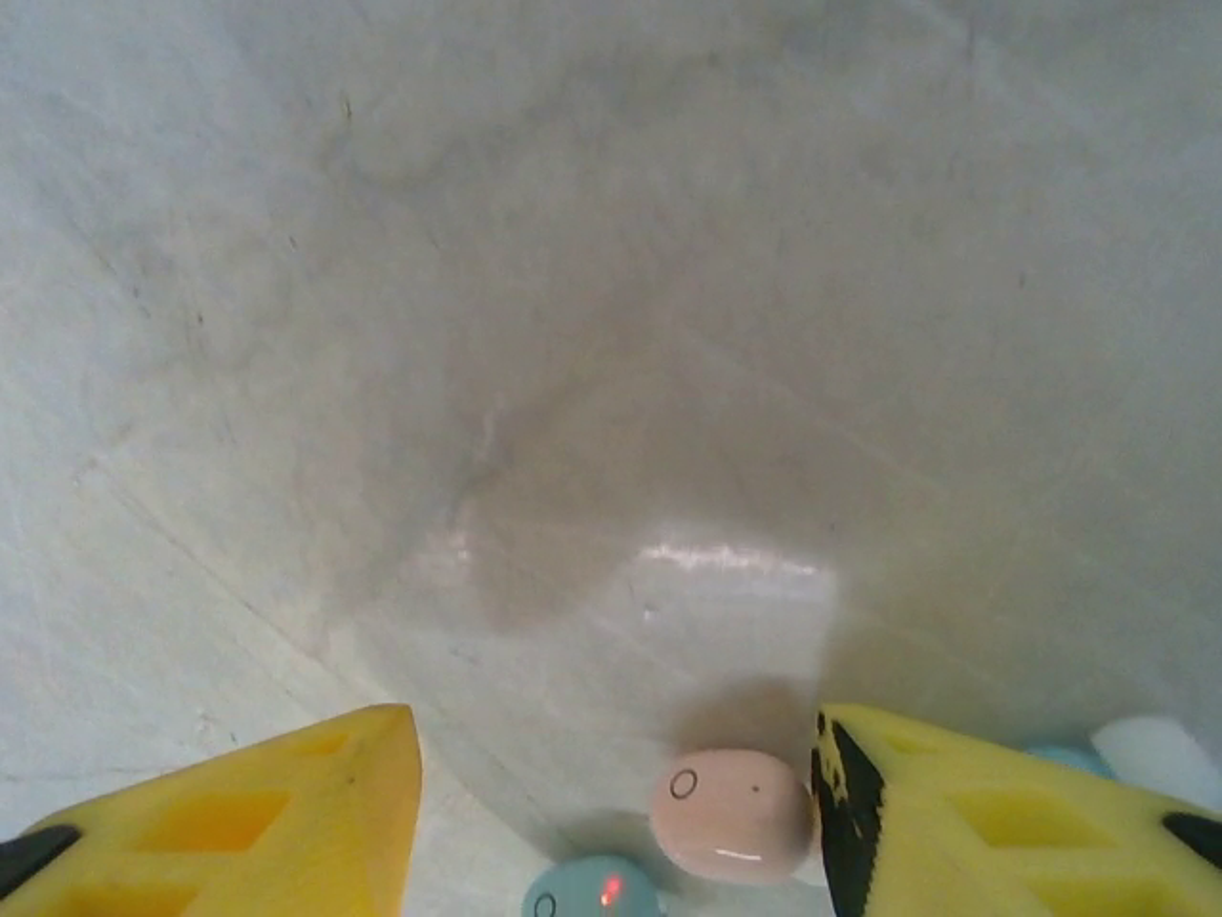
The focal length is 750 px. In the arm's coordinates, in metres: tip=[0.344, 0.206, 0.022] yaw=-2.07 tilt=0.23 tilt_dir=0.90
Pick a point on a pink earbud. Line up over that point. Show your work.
Pink earbud: at (732, 814)
Going straight down, the gripper lands at: (630, 689)
Error right in the image ≈ 0.015 m
Error up in the image ≈ -0.009 m
Image right, in the arm's axes = (cos(yaw), sin(yaw)) = (cos(-2.07), sin(-2.07)) = (-0.479, -0.878)
Image up, in the arm's axes = (-sin(yaw), cos(yaw)) = (0.878, -0.479)
Move = error right · image right + error up · image up = 0.015 · (-0.479, -0.878) + (-0.009) · (0.878, -0.479) = (-0.015, -0.009) m
Target = tip + move = (0.344, 0.206) + (-0.015, -0.009) = (0.329, 0.197) m
Distance to move = √((-0.015)² + (-0.009)²) = 0.017 m
Lined up already (within 0.02 m)? 0.017 < 0.02, so yes
